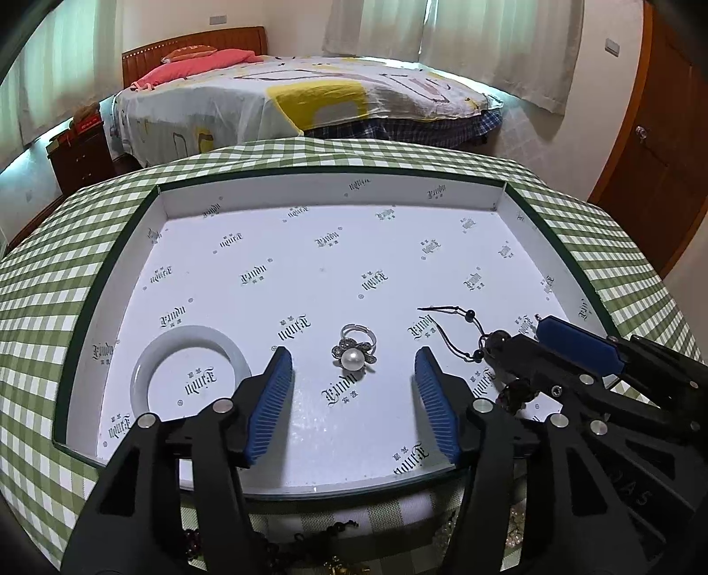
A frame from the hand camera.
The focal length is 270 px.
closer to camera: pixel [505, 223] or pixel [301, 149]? pixel [505, 223]
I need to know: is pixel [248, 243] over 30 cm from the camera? no
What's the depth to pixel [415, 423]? 11.5 cm
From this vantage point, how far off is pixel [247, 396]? 8.1 cm
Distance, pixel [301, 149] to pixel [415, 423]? 34.4 cm
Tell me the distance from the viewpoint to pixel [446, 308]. 15.8 cm
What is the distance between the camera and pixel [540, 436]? 5.9 cm
